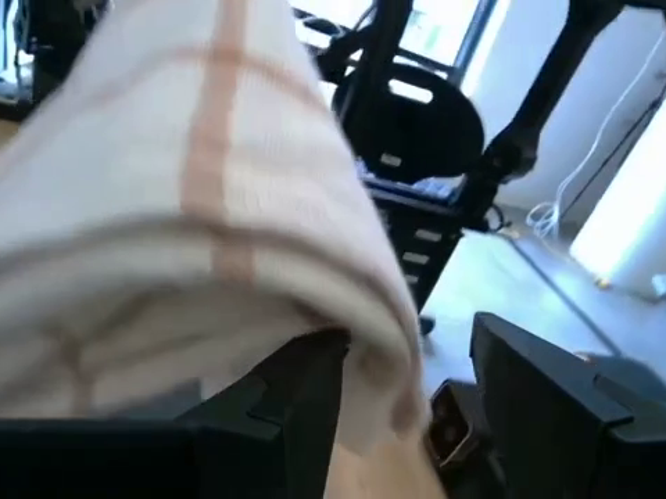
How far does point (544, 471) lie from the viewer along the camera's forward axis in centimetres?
6.8

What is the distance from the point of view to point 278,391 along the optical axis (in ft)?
0.217

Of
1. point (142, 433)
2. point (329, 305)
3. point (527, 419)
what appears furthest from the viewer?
point (329, 305)

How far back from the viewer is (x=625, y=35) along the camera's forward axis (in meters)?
2.286

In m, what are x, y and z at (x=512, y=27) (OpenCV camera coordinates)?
(0.986, -1.221, 2.410)

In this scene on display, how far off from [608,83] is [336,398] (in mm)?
2902

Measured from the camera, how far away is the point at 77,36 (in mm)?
496

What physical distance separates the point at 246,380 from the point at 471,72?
2.759 m

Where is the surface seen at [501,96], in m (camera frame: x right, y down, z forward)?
(0.974, -0.884, 2.544)

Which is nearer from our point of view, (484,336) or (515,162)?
(484,336)

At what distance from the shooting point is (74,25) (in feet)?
1.609

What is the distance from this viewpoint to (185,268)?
3.98 inches

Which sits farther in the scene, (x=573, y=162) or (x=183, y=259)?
(x=573, y=162)

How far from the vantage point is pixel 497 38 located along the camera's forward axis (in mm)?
2426

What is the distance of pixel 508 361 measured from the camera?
0.263 feet

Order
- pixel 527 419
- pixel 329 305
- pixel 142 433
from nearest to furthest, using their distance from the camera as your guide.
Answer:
pixel 142 433 < pixel 527 419 < pixel 329 305

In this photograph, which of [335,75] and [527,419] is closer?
[527,419]

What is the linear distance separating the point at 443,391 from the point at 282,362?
265 mm

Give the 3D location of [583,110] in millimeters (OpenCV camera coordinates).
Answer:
(1406, -782, 2442)

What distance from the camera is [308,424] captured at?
0.228 feet

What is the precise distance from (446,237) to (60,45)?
23.28 inches

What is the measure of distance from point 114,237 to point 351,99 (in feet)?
1.846

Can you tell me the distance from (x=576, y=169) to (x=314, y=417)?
9.732 ft
